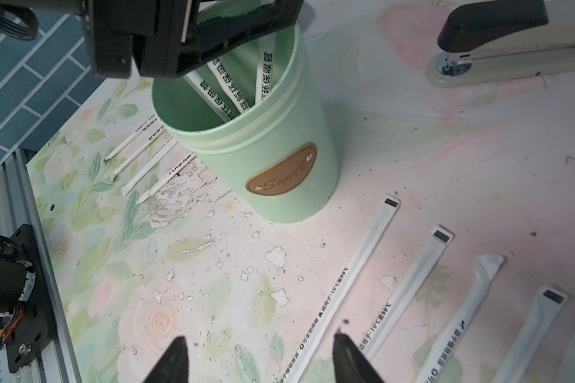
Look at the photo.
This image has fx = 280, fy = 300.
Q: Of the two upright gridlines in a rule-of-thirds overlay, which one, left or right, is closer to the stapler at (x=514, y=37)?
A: right
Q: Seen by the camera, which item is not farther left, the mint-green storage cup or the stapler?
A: the stapler
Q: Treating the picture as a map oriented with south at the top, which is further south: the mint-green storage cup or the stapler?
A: the stapler
